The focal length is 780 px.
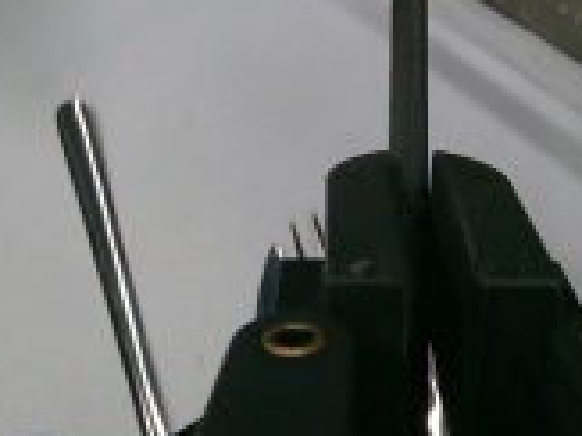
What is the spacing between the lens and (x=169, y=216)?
21.8 cm

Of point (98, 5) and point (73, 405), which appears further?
point (98, 5)

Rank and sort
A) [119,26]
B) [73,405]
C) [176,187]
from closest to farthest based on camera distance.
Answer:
[73,405], [176,187], [119,26]

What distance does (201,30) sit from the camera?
252mm

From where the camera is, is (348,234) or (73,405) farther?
(73,405)

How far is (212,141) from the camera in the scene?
228 millimetres

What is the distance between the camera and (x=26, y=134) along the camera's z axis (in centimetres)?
24.4

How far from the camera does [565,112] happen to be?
20.9 centimetres

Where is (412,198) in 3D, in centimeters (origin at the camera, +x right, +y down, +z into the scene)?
(1.4, -0.2, 9.2)

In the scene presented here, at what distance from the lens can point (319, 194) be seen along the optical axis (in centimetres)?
21.1

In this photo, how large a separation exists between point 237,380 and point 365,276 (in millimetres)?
16

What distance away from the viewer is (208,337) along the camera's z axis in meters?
0.197

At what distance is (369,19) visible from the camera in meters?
0.240

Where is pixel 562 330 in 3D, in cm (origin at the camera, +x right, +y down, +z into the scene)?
(2.4, 1.0, 7.0)

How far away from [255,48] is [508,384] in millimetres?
186

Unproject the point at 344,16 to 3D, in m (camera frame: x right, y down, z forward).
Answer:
(0.017, -0.064, 0.243)

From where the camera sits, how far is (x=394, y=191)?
0.089 m

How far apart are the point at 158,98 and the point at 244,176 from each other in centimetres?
4.3

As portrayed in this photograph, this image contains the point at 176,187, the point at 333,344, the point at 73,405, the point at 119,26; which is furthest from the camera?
the point at 119,26

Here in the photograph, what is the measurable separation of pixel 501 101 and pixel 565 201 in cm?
3.6

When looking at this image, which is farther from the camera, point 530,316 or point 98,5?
point 98,5

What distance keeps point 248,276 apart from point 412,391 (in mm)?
129

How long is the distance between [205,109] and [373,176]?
150 mm
